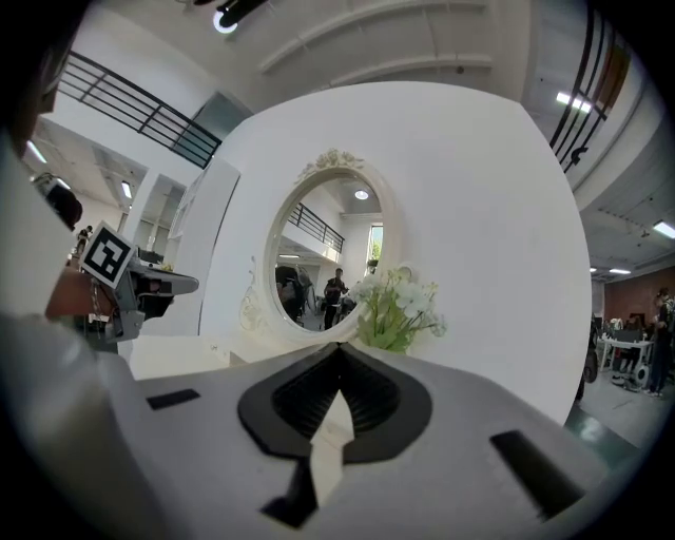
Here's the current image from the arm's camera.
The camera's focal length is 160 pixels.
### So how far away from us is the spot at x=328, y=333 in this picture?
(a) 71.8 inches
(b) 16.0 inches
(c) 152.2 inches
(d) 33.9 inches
b

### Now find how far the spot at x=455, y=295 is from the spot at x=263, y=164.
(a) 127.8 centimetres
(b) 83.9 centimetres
a

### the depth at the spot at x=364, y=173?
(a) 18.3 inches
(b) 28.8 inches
a

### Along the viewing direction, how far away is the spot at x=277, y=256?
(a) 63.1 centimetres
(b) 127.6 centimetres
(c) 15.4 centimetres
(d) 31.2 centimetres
a

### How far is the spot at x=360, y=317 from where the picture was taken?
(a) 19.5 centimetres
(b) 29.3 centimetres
b

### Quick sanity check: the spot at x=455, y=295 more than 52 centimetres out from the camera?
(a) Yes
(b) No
b

